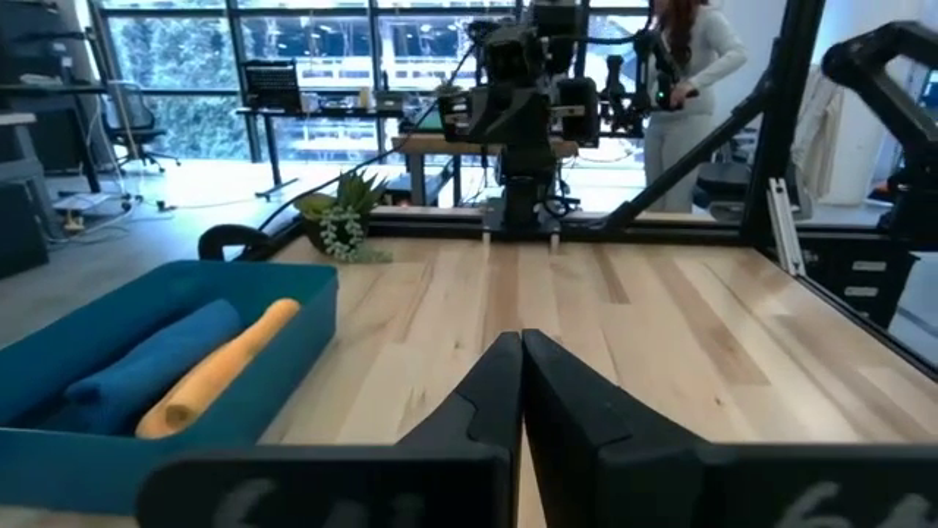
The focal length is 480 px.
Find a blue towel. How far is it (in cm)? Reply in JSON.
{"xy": [112, 396], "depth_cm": 34.0}
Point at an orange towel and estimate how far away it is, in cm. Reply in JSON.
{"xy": [202, 383], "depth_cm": 33.9}
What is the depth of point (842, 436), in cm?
35.5
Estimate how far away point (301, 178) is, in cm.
420.5
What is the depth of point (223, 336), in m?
0.44
